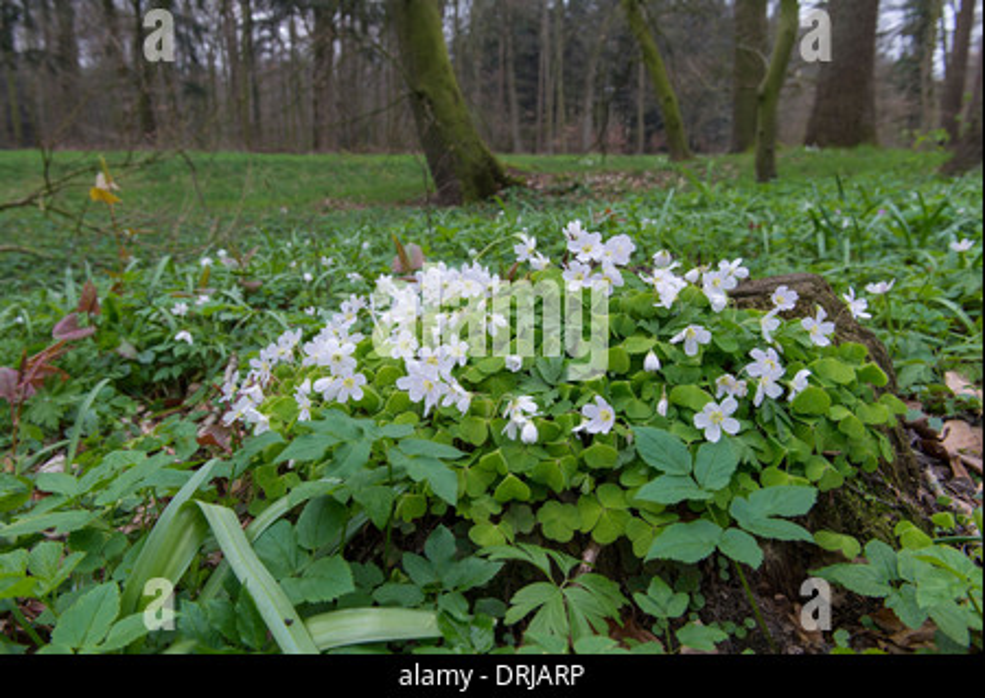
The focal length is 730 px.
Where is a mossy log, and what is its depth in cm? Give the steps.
Position in the image: (861, 491)
Opposite edges: (813, 274), (865, 541)
Size in pixels = √((865 - 813)² + (541 - 274)²) = 272 px
Physical size ≈ 21.2 cm
Depth = focal length × physical size / size in pixels = 730 × 21.2 / 272 = 56.9 cm
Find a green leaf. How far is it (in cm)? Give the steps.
Position in the image: (259, 583)
Opposite edges: (200, 502), (305, 653)
Size in pixels = √((305 - 200)² + (653 - 502)²) = 184 px
Physical size ≈ 10.8 cm
Depth = focal length × physical size / size in pixels = 730 × 10.8 / 184 = 42.8 cm
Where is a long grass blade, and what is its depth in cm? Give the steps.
Position in the image: (169, 543)
Opposite edges: (128, 613), (217, 462)
Size in pixels = √((217 - 128)² + (613 - 462)²) = 175 px
Physical size ≈ 11.4 cm
Depth = focal length × physical size / size in pixels = 730 × 11.4 / 175 = 47.6 cm
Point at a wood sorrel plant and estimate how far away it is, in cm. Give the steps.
Position in the image: (559, 427)
Opposite edges: (224, 388), (894, 421)
Size in pixels = √((894 - 224)² + (421 - 388)²) = 671 px
Physical size ≈ 48.8 cm
Depth = focal length × physical size / size in pixels = 730 × 48.8 / 671 = 53.1 cm
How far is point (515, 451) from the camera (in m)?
0.506
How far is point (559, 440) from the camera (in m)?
0.510
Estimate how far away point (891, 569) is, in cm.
45.6
